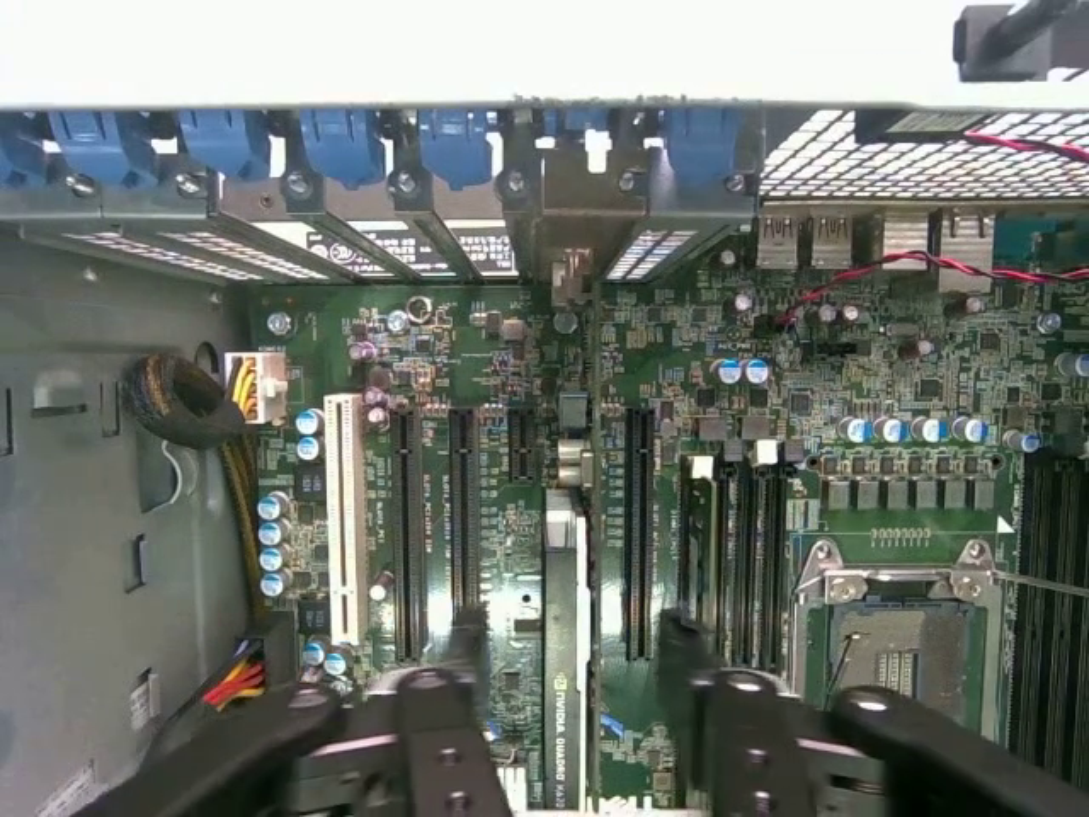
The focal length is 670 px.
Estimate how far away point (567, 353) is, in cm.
23.6
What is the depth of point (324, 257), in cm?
18.6
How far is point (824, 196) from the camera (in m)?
0.195
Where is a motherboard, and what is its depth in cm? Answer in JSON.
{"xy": [788, 467], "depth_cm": 22.5}
